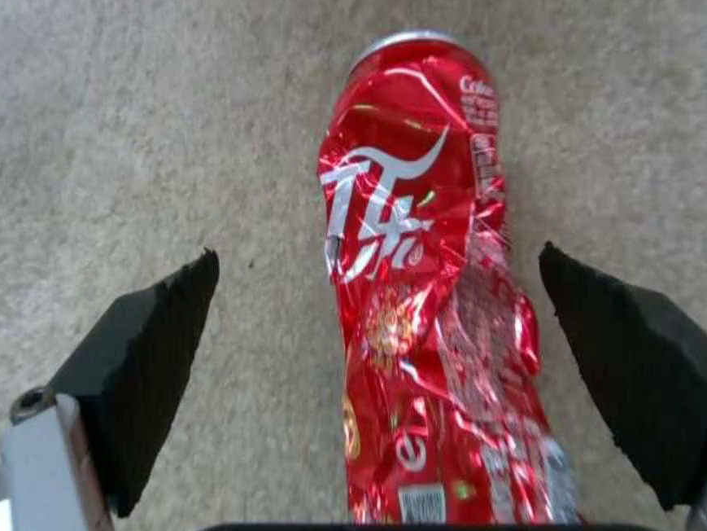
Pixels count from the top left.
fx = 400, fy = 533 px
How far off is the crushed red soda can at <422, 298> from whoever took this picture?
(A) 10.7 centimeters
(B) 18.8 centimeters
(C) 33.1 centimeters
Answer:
(A)
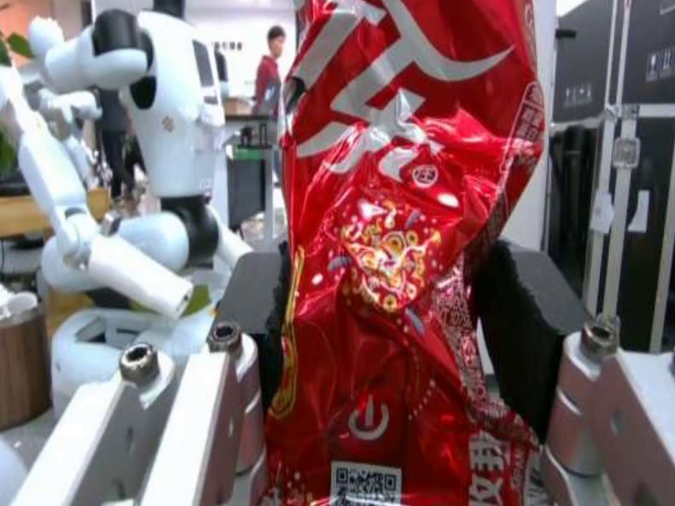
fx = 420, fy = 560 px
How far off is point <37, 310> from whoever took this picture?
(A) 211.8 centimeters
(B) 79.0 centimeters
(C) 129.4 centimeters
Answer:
(C)
